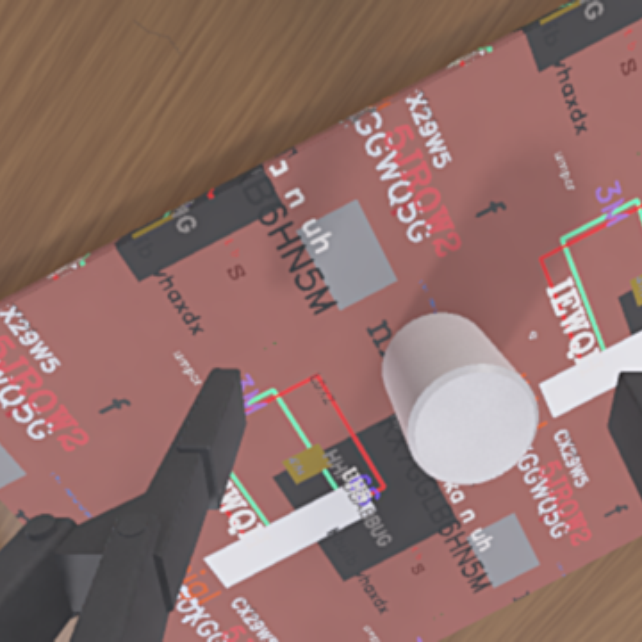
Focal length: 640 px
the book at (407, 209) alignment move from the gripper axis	left by 4 millimeters / up by 34 millimeters
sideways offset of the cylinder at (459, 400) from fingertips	right by 7 millimeters
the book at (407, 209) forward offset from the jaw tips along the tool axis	38 millimeters
